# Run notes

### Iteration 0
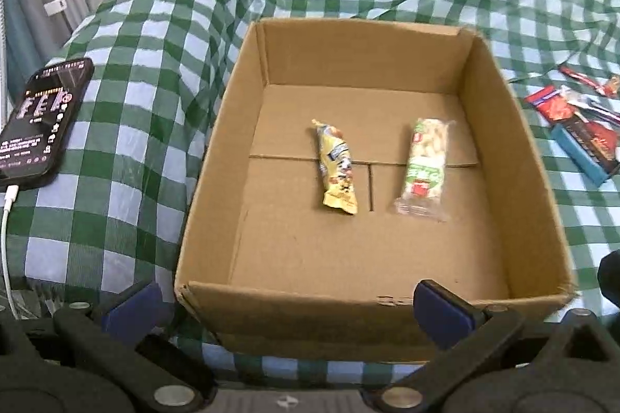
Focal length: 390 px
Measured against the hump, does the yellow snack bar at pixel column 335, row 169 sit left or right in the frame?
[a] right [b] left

[a] right

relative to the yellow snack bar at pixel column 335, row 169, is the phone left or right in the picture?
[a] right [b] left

[b] left

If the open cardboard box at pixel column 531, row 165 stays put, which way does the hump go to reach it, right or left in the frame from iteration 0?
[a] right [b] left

[a] right


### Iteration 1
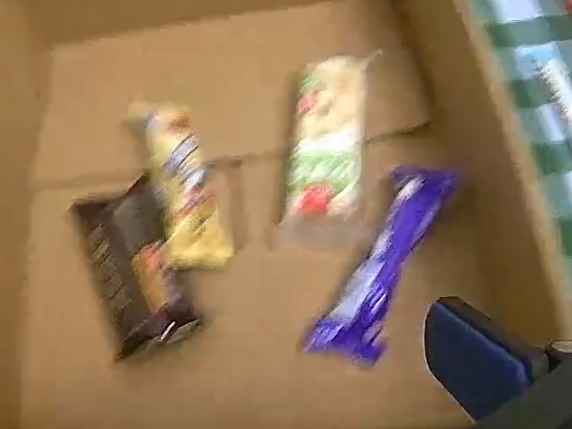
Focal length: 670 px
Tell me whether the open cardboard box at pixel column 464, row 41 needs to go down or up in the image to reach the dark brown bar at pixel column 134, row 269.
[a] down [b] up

[a] down

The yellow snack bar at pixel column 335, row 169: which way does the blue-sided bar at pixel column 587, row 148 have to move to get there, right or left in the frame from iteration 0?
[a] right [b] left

[b] left

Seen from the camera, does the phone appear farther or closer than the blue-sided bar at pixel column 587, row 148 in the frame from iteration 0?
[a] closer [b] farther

[a] closer

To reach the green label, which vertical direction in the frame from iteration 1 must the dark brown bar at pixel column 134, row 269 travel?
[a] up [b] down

[a] up

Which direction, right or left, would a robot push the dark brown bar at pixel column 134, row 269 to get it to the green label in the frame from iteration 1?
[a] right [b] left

[a] right

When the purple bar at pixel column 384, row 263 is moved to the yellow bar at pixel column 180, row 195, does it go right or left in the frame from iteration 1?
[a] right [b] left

[b] left

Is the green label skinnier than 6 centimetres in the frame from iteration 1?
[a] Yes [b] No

[a] Yes

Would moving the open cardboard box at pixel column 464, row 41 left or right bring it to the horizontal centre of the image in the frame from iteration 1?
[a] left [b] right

[a] left

